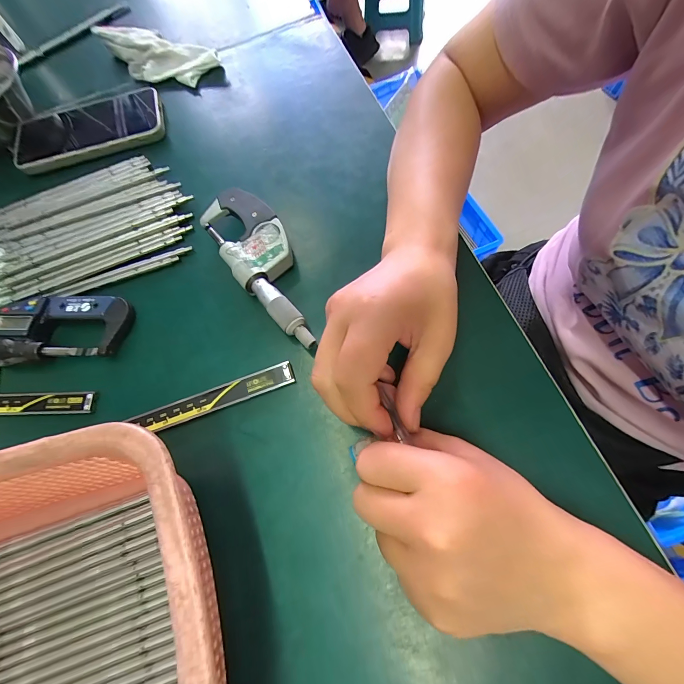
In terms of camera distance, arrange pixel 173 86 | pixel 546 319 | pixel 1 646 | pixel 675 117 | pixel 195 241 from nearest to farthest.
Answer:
pixel 675 117
pixel 1 646
pixel 195 241
pixel 546 319
pixel 173 86

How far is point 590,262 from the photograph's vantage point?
0.236 meters

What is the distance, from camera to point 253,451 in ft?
0.739

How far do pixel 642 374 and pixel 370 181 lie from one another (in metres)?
0.276

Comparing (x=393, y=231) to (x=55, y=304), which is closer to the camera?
(x=393, y=231)

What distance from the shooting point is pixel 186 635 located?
0.427ft

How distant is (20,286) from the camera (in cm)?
27.4

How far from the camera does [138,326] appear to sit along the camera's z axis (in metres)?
0.266

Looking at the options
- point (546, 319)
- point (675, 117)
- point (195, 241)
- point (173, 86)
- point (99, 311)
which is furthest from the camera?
point (173, 86)

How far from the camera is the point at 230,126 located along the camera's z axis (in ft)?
1.143

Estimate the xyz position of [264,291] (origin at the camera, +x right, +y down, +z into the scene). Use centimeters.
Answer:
(-5.8, -3.8, 24.4)

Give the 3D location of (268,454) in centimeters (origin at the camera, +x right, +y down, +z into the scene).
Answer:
(-5.1, 7.8, 22.4)

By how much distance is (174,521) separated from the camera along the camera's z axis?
0.476 feet

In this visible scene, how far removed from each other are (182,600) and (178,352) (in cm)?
16.8

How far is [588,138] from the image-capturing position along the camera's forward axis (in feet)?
2.658

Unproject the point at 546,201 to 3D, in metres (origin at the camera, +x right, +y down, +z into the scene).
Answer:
(0.574, -0.396, 0.913)

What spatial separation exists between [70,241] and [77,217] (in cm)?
2.8

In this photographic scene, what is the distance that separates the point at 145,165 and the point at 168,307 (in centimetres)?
16.1

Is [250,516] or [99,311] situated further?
[99,311]

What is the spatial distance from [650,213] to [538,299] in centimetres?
14.9

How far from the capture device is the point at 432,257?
0.635 ft

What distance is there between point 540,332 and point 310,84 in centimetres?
35.6
